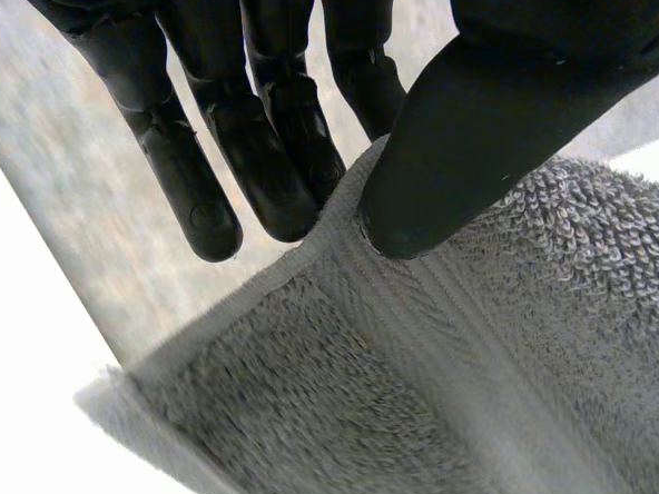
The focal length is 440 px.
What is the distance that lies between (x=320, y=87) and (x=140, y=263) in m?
0.408

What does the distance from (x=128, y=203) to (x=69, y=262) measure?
0.440 feet

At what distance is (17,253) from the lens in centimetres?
61.1

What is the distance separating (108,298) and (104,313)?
2.6 cm

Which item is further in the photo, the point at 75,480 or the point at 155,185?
the point at 155,185

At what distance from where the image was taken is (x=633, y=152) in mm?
822

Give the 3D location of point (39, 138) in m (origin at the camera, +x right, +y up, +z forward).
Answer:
(-0.426, 0.160, 0.647)

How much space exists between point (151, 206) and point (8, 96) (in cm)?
24.1

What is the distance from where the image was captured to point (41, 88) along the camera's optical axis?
0.631 metres

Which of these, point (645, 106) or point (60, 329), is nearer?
point (60, 329)

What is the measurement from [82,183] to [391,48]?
0.528 m

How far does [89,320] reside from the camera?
710mm

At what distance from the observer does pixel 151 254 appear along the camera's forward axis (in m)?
0.720

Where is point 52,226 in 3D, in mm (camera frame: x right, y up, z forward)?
(-428, 32, 682)

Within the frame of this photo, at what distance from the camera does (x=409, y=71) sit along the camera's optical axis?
71.6 cm

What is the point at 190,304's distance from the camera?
2.470 ft

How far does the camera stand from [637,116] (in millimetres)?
815

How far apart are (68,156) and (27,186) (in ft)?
0.250

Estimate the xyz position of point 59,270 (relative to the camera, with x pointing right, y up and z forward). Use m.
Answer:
(-0.421, -0.037, 0.688)

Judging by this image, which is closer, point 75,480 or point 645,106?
point 75,480

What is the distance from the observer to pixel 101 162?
671 mm
